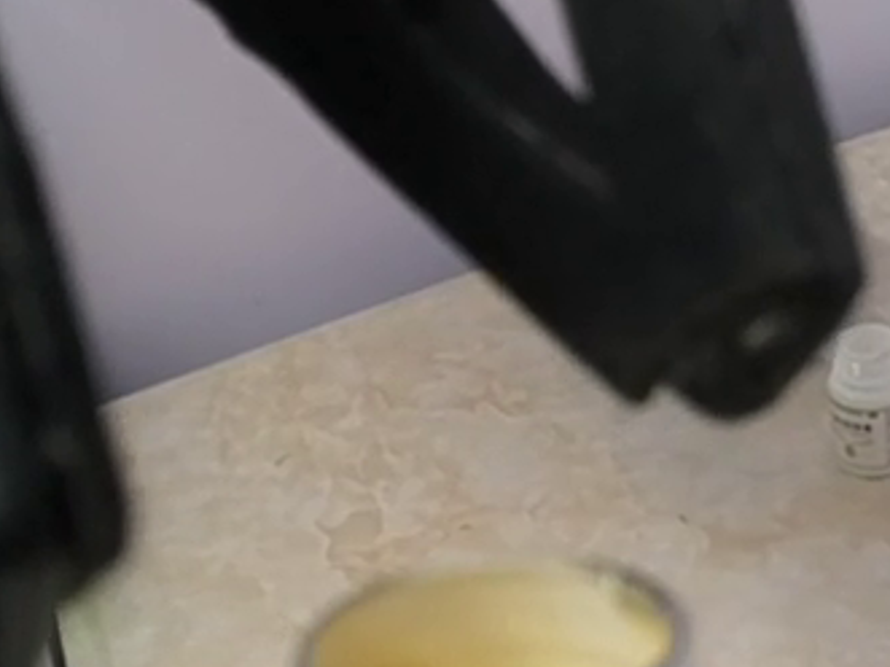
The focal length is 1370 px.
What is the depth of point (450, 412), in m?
0.65
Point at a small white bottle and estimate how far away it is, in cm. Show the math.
Pixel: (872, 380)
Opposite edges: (871, 324), (871, 477)
Apparent size = 477 − 324 = 153 px
Real size ≈ 6.3 cm
Distance from the camera = focal length × real size / apparent size = 1370 × 6.3 / 153 = 56.4 cm
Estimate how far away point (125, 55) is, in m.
0.68
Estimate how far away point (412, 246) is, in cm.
79.5
